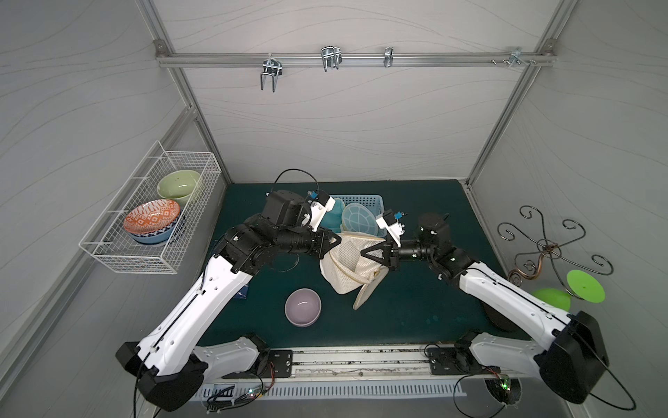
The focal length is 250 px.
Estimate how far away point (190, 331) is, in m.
0.387
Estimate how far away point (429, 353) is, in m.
0.766
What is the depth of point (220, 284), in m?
0.407
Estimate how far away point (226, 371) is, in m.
0.555
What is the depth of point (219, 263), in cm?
42.6
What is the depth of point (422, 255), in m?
0.635
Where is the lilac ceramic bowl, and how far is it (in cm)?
(302, 306), 84.8 cm
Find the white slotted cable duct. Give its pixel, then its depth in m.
(313, 389), 0.715 m
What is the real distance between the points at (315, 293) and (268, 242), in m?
0.444
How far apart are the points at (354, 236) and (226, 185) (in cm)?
84.7
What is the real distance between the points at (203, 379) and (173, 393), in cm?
5.4
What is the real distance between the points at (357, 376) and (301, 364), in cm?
17.0
